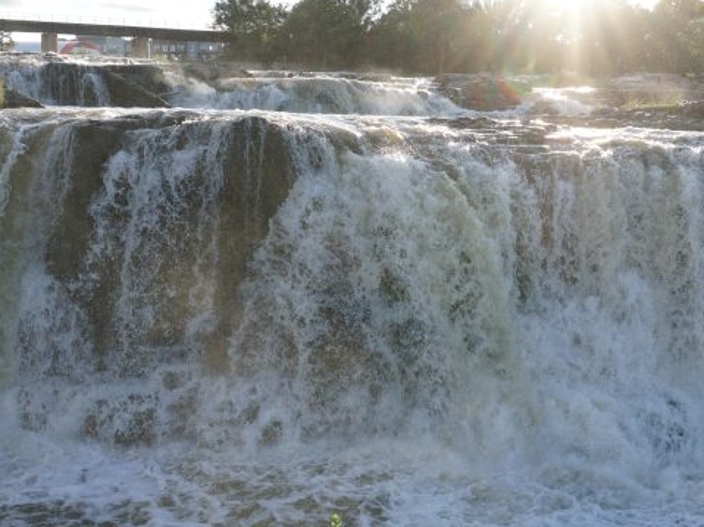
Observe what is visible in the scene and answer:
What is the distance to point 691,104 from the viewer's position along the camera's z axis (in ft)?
72.5

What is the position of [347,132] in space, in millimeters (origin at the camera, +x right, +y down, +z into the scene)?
(-37, -1725, 12633)

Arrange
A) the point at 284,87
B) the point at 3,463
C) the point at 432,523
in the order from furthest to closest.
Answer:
the point at 284,87 > the point at 3,463 > the point at 432,523

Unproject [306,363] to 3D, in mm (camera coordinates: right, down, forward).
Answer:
(-558, 1262, 11674)

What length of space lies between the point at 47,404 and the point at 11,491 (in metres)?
1.84

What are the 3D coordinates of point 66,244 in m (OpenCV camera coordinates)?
(-3.60, -0.22, 12.24)

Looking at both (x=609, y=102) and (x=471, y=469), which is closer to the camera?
(x=471, y=469)

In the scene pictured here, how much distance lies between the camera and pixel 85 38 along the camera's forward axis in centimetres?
5703

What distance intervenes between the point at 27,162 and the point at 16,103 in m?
4.39

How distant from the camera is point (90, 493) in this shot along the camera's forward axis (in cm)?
981

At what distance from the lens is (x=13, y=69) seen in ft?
69.6

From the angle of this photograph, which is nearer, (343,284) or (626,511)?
(626,511)

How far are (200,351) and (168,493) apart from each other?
240 centimetres

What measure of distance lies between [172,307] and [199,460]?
2.15 metres

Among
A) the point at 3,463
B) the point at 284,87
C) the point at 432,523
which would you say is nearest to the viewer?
the point at 432,523

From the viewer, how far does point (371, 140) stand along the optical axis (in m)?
12.7

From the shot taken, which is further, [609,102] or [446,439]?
[609,102]

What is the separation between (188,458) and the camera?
1077 centimetres

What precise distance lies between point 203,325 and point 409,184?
3195 millimetres

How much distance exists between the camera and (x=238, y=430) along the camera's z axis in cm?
1118

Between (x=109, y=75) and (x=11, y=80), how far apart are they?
2.08 meters

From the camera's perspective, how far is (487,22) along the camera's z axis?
133 ft

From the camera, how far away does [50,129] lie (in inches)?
504
